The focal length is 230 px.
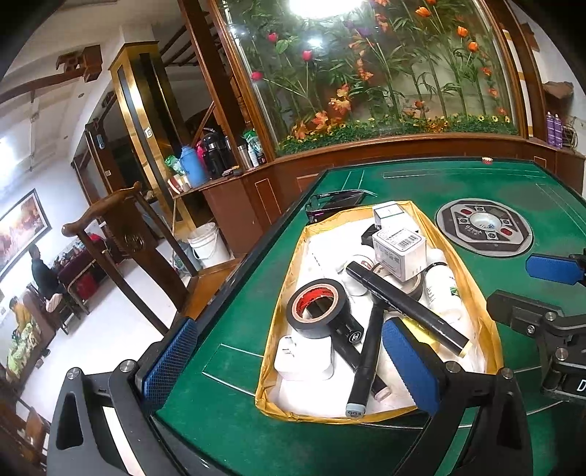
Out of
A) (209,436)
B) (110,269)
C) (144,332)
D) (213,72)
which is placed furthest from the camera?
(144,332)

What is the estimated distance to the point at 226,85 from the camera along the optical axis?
4.240ft

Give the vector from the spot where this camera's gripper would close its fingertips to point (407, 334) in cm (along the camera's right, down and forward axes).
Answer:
(5.2, 0.1, -4.6)

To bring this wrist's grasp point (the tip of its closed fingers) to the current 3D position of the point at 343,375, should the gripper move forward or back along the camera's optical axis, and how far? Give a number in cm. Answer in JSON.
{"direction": "forward", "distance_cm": 4.1}

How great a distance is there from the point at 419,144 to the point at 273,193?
1029 millimetres

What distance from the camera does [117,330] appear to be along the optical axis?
162.8 centimetres

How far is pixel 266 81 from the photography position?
117.4 centimetres

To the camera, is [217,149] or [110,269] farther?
[217,149]

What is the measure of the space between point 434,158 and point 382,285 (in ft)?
2.035

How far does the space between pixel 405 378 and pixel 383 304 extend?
0.120m

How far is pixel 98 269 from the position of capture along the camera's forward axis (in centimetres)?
262.2

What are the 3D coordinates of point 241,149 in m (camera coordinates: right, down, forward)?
(-0.342, -0.737, 1.455)

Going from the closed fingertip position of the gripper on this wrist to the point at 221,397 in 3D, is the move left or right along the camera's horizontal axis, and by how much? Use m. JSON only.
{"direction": "left", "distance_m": 0.069}

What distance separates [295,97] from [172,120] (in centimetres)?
130.9

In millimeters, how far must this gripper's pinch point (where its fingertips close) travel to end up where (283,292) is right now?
107

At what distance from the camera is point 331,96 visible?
43.63 inches

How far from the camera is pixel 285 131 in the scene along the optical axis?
1.379m

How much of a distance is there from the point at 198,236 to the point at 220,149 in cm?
78.6

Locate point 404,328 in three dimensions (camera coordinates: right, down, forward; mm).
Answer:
(53, 35, 89)

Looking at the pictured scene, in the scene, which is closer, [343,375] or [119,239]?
[343,375]

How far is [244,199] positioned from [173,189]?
30.40 inches

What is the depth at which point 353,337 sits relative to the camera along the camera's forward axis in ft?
0.588

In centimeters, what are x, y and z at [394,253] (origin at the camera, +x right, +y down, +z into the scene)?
(9.2, 0.1, 18.2)

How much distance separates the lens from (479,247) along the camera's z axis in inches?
9.15

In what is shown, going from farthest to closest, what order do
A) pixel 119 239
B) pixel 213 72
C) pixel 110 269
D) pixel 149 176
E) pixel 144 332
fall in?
pixel 149 176 > pixel 144 332 > pixel 213 72 > pixel 119 239 > pixel 110 269

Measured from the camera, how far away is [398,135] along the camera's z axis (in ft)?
3.593

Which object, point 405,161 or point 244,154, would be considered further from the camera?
point 244,154
